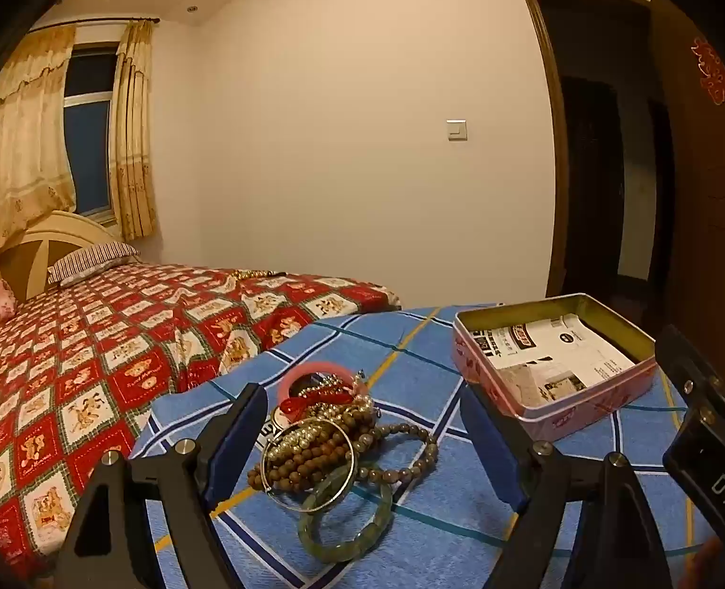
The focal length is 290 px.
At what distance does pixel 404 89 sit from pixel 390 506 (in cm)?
149.2

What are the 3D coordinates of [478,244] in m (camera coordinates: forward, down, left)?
(1.260, -0.235, -0.536)

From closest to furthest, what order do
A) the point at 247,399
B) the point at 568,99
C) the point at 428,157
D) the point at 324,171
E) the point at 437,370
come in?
1. the point at 247,399
2. the point at 437,370
3. the point at 428,157
4. the point at 324,171
5. the point at 568,99

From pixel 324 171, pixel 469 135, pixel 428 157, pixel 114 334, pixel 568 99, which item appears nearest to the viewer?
pixel 114 334

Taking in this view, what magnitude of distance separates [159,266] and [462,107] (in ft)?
4.913

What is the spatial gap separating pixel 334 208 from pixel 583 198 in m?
2.118

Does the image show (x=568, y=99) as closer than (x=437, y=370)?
No

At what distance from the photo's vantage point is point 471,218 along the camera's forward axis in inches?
48.57

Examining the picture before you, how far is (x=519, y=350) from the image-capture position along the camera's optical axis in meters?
0.287

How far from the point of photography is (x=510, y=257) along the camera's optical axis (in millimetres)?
1212

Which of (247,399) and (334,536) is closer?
(247,399)

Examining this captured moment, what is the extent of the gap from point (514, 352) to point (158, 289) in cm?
84.2

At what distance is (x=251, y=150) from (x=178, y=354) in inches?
67.21

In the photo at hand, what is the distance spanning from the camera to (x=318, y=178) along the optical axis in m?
1.491

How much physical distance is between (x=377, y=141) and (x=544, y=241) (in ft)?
2.988

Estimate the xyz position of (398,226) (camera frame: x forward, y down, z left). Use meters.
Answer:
(1.402, -0.334, -0.174)

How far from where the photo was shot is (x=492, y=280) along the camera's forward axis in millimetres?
1288

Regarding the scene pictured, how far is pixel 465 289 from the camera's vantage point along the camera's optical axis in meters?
1.366

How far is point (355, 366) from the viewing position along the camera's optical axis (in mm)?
290

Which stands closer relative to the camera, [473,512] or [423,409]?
[473,512]

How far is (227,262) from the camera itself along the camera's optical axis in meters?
2.058

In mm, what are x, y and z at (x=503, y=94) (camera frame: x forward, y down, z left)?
(947, -887, -611)

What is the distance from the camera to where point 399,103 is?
1.167 m
